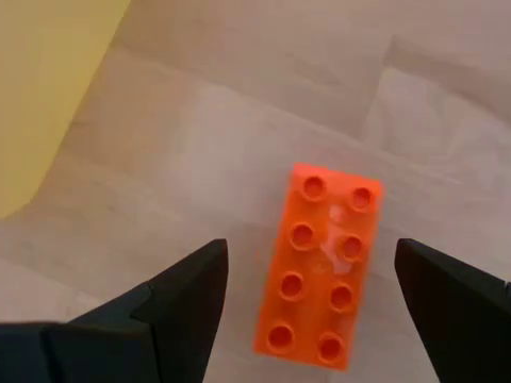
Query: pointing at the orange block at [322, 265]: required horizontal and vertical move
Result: right 0.3 centimeters and down 0.2 centimeters
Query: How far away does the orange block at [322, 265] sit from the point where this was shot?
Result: 10.6 centimeters
